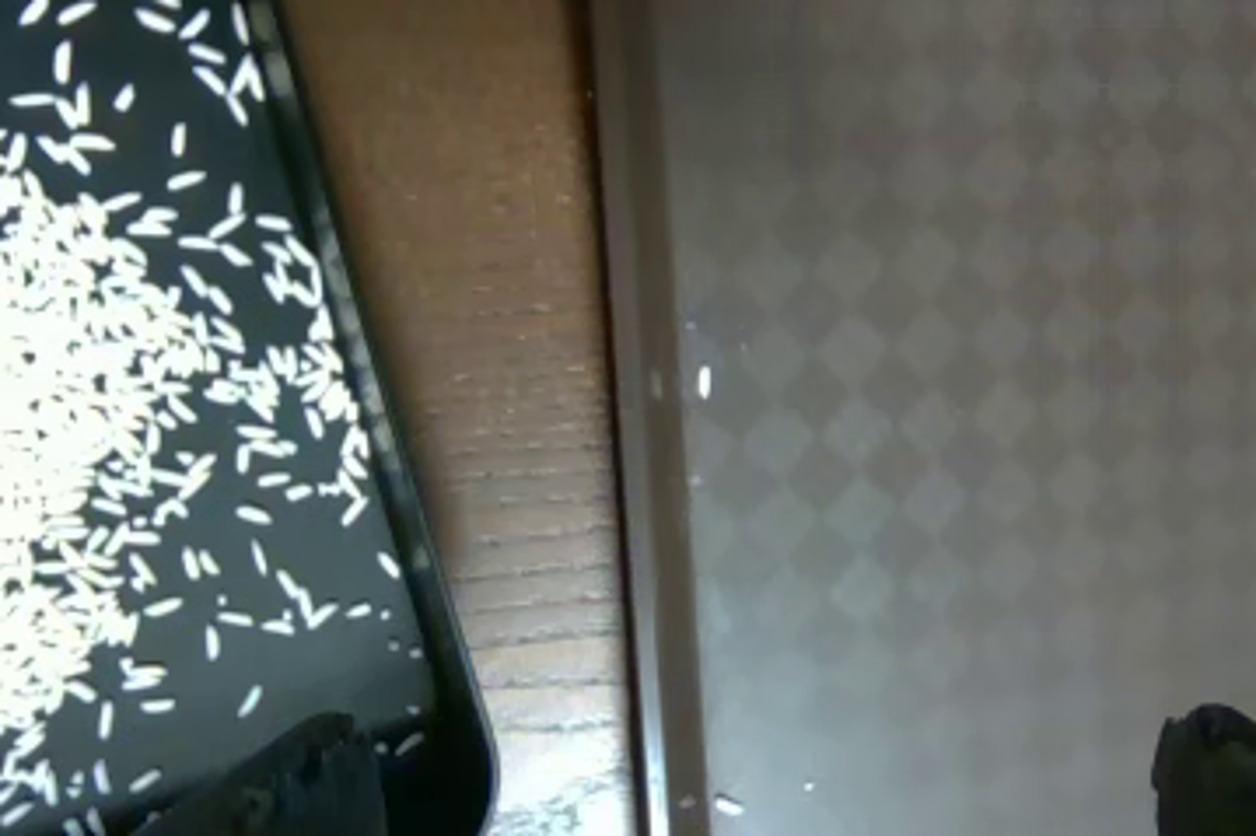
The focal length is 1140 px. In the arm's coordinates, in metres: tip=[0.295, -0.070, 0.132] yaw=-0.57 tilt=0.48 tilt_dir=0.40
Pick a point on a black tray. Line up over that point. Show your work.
Black tray: pixel (390, 543)
Spot straight below the gripper: (555, 485)
Error right in the picture ≈ -0.033 m
Error up in the picture ≈ -0.010 m
Picture right, in the arm's axes = (cos(yaw), sin(yaw)) = (cos(-0.57), sin(-0.57)) = (0.842, -0.540)
Picture up, in the arm's axes = (-sin(yaw), cos(yaw)) = (0.540, 0.842)
Move = error right × picture right + error up × picture up = -0.033 × (0.842, -0.540) + (-0.010) × (0.540, 0.842) = (-0.033, 0.009) m
Target = tip + move = (0.295, -0.070) + (-0.033, 0.009) = (0.262, -0.061) m
Distance to move = √((-0.033)² + 0.009²) = 0.034 m
Lined up already (within 0.02 m)? 0.034 ≥ 0.02, so no
